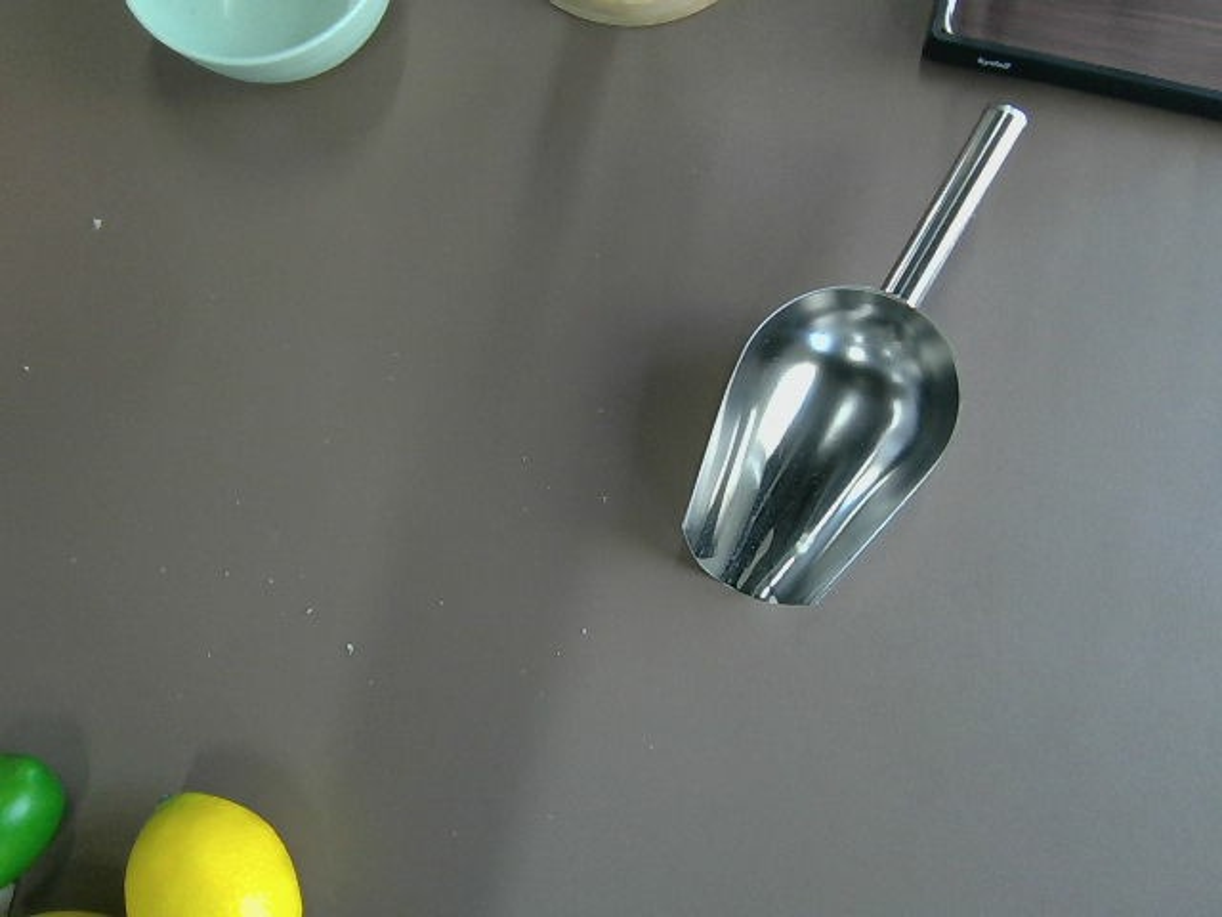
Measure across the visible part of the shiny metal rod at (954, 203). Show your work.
True size ≈ 9.2 cm
Opposite edges: (900, 297), (1011, 106)
Apparent size = sqrt((1011 - 900)^2 + (297 - 106)^2) = 221 px
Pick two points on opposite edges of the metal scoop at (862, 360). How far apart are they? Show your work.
True size ≈ 23.8 cm
Opposite edges: (746, 593), (988, 110)
Apparent size = sqrt((988 - 746)^2 + (593 - 110)^2) = 540 px
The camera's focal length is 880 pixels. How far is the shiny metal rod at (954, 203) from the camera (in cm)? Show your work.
Depth = focal length * true size / apparent size = 880 * 9.2 / 221 = 36.6 cm
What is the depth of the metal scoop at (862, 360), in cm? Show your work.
Depth = focal length * true size / apparent size = 880 * 23.8 / 540 = 38.8 cm
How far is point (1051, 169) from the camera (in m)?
0.43
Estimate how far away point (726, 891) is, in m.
0.41
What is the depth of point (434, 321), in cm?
44.2
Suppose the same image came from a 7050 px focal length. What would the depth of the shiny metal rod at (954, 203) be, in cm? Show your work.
Depth = focal length * true size / apparent size = 7050 * 9.2 / 221 = 293.5 cm
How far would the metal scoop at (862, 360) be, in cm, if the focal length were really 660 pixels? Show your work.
Depth = focal length * true size / apparent size = 660 * 23.8 / 540 = 29.1 cm
